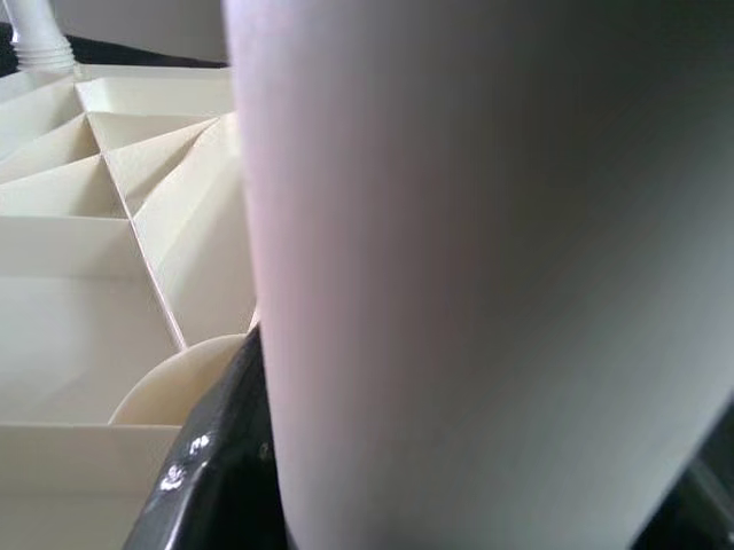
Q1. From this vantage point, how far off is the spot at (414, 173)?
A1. approximately 1.7 inches

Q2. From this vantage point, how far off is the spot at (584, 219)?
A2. approximately 1.7 inches

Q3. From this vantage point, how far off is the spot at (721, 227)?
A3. approximately 1.8 inches

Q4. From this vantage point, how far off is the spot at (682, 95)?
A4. approximately 1.5 inches

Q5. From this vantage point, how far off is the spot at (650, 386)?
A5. approximately 2.1 inches

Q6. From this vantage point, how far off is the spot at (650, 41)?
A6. approximately 1.5 inches

